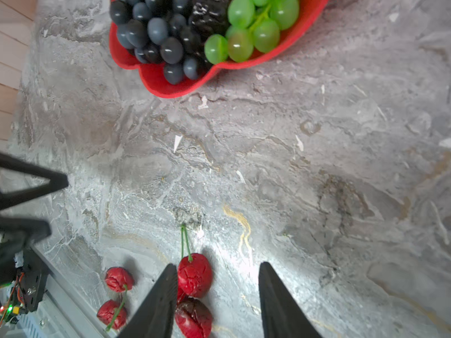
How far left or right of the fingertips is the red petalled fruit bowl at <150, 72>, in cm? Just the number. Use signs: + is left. 5.8
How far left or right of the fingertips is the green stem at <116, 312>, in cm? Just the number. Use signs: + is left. 10.4
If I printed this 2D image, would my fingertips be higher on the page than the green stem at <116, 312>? yes
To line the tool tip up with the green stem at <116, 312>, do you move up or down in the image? down
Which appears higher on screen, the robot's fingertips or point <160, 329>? the robot's fingertips
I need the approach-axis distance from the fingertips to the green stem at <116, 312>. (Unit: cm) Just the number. 5.4
